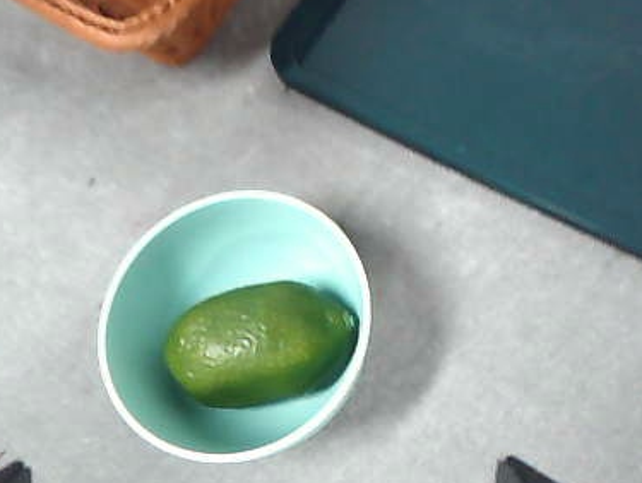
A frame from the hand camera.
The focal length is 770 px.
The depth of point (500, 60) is 15.8 inches.
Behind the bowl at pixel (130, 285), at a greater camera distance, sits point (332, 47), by 3.5 inches.
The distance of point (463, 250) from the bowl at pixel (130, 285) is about 6.1 inches.
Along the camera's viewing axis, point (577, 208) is 14.1 inches out.
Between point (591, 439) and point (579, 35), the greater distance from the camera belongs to point (579, 35).
